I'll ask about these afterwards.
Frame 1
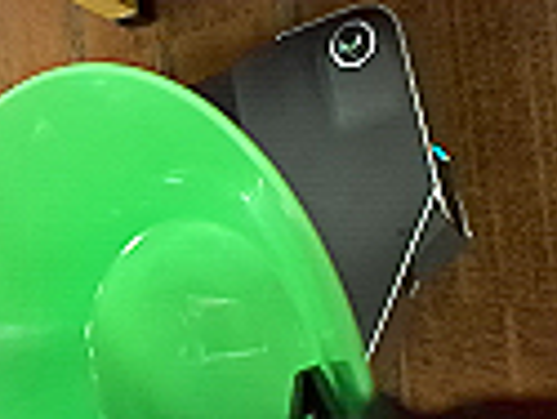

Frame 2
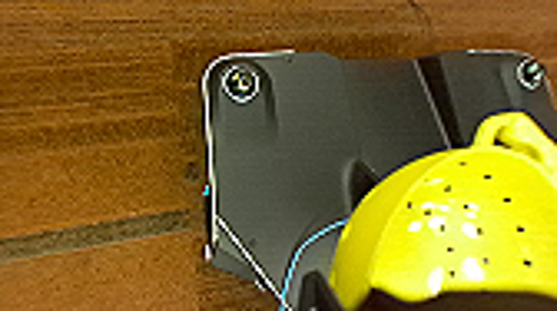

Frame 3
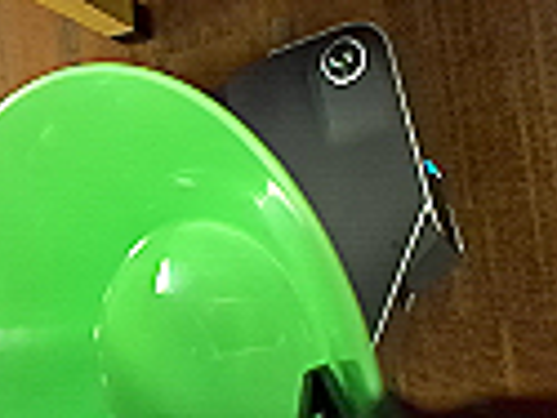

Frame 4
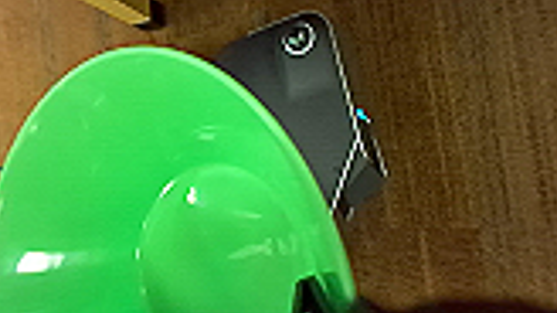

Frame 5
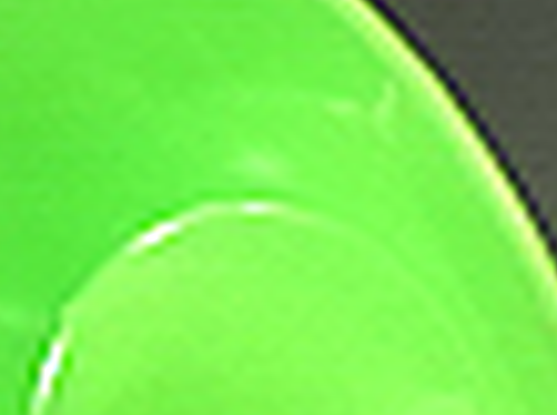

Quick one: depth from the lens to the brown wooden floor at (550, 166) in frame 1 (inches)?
25.4 inches

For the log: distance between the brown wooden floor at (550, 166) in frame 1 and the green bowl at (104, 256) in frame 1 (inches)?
27.1 inches

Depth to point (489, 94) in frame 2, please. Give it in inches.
21.6 inches

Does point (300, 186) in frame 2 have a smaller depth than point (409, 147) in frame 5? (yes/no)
no

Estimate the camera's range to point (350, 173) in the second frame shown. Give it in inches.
18.4 inches

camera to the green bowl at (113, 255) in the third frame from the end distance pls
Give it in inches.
7.5 inches

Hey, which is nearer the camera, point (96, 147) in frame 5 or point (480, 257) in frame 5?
point (480, 257) in frame 5

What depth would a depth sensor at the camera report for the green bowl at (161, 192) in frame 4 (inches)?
7.5 inches

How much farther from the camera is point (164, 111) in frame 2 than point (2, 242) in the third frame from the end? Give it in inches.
20.9 inches

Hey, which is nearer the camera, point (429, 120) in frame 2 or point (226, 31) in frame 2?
point (429, 120) in frame 2

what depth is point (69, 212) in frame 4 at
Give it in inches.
7.1 inches

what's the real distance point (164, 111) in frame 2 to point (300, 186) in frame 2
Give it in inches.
16.8 inches

